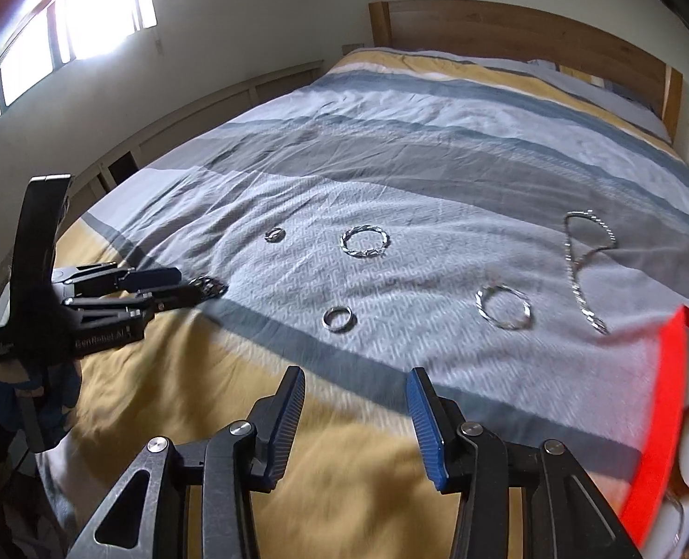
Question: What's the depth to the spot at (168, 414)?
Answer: 153 millimeters

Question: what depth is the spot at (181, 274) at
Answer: 233 millimeters

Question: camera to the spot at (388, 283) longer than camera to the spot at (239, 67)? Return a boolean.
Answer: false

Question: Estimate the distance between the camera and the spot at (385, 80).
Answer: 863 millimeters

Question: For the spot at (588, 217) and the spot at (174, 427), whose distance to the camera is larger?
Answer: the spot at (588, 217)

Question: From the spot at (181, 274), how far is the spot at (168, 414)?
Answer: 128 millimeters

